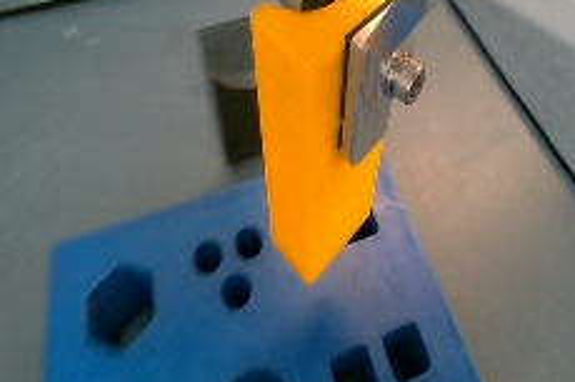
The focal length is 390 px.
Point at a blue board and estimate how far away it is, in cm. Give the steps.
Position in the image: (163, 325)
Endpoints: (48, 342), (461, 342)
Size in the image = 461 - 48 = 413 px
Real size ≈ 23.7 cm
Distance = focal length * real size / size in the image = 390 * 23.7 / 413 = 22.4 cm
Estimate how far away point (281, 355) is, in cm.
22.2
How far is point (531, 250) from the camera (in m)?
0.315
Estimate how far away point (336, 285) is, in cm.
24.3
